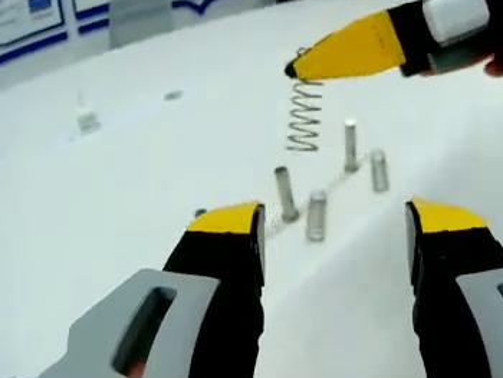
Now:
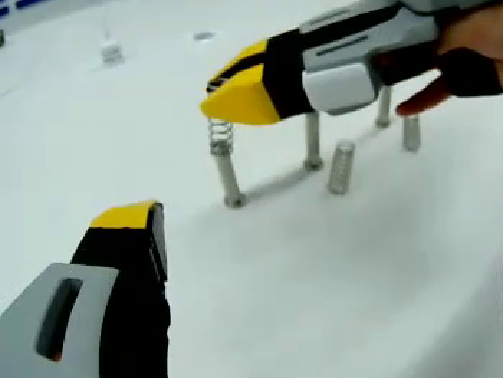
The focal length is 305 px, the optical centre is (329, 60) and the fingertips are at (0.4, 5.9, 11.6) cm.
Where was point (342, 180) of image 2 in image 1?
[320, 228]
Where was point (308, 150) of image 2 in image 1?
[283, 203]
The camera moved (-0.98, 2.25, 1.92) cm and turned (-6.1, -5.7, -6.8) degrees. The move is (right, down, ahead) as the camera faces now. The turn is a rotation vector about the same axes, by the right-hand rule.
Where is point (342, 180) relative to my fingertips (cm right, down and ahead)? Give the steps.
Match in image 1: (320, 228)
Lens distortion: too large to triangulate
Depth by eye ≈ 22.6 cm
Right of the camera ≈ 1.1 cm
Down from the camera ≈ 9.4 cm
From the fingertips = (right, down, depth) - fingertips = (1.1, 9.4, 22.6) - (0.4, 5.9, 11.6) = (0.7, 3.5, 11.0) cm
Between the fingers? no
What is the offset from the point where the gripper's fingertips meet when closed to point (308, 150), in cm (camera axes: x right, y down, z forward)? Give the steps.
Match in image 1: (283, 203)
Lens distortion: too large to triangulate
Depth by eye ≈ 23.7 cm
Right of the camera ≈ -1.7 cm
Down from the camera ≈ 7.2 cm
From the fingertips = (right, down, depth) - fingertips = (-1.7, 7.2, 23.7) - (0.4, 5.9, 11.6) = (-2.1, 1.3, 12.1) cm
Between the fingers? no
